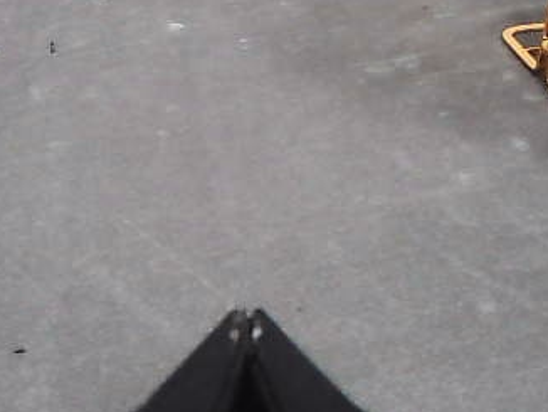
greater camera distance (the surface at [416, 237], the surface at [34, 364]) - the surface at [416, 237]
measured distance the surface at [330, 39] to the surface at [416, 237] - 183 millimeters
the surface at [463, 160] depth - 352 millimeters
